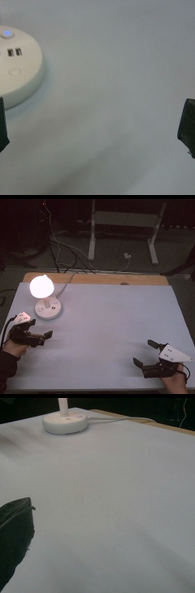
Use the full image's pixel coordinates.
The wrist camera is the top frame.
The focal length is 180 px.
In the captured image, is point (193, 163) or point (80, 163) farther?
point (193, 163)

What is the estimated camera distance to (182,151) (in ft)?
0.670

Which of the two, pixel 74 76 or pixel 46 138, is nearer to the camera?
pixel 46 138

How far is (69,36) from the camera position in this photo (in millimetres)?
275

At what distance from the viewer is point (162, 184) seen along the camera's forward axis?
0.177m

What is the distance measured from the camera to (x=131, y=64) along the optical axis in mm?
269

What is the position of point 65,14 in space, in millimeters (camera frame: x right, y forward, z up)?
(-58, 309, 148)

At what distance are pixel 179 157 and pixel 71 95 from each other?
13.5 centimetres

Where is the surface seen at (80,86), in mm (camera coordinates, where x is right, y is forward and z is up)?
(-22, 222, 14)

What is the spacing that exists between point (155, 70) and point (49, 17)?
0.638 ft

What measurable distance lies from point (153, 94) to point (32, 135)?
161 mm

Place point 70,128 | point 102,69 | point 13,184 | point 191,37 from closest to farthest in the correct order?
point 13,184 < point 70,128 < point 102,69 < point 191,37

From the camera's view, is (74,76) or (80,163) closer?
(80,163)

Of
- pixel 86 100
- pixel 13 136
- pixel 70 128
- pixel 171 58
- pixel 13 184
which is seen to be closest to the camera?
pixel 13 184

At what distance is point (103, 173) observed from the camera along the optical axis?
168mm

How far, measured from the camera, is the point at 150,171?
0.182 m

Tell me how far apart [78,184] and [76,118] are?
67 millimetres

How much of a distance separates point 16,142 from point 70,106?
69mm

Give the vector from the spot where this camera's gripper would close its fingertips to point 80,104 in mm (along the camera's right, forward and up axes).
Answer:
(-15, 93, -1)

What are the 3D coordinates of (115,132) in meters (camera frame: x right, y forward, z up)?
(0.019, 0.197, -0.039)

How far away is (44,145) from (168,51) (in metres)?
0.254

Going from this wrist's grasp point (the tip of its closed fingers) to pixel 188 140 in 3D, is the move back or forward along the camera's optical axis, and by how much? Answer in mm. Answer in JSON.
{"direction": "back", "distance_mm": 26}

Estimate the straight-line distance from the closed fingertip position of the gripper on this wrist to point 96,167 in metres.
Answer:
0.082

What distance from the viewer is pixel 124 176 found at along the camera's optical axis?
172 millimetres

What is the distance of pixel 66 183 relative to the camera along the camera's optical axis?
0.508 feet

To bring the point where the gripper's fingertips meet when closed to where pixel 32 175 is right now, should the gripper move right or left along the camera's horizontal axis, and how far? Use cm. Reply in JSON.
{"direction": "left", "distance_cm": 5.4}

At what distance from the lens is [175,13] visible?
1.310ft
